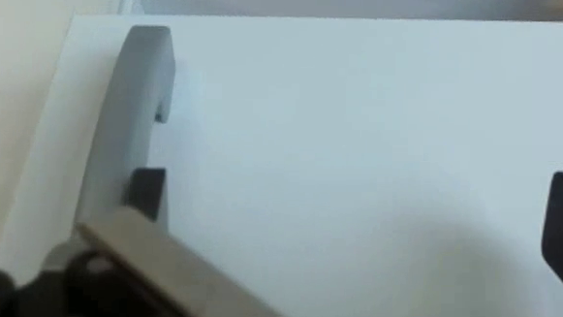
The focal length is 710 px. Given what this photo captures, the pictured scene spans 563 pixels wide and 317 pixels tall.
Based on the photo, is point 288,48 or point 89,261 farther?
point 288,48

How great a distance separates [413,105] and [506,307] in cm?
7.1

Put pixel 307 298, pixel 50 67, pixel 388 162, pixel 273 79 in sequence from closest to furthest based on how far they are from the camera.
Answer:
1. pixel 307 298
2. pixel 388 162
3. pixel 273 79
4. pixel 50 67

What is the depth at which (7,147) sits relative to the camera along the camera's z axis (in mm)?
264

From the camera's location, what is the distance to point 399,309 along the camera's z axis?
17.5 cm

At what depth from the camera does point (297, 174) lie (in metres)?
0.207

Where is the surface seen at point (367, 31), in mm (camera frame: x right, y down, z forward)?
(30, -44, 248)

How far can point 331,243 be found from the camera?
190 mm

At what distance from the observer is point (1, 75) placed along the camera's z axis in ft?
0.972

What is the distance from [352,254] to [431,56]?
0.270ft

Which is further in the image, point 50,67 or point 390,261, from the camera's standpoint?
point 50,67

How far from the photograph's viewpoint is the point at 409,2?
364 mm

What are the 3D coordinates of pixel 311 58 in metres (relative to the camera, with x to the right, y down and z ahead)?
(0.010, -0.034, 0.242)

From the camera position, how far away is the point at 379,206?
0.644ft

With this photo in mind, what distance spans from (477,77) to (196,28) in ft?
0.333

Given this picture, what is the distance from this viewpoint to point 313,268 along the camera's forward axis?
0.609 ft

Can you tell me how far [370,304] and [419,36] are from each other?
105mm

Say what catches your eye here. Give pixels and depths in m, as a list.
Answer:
- door (425,129): 0.214 m
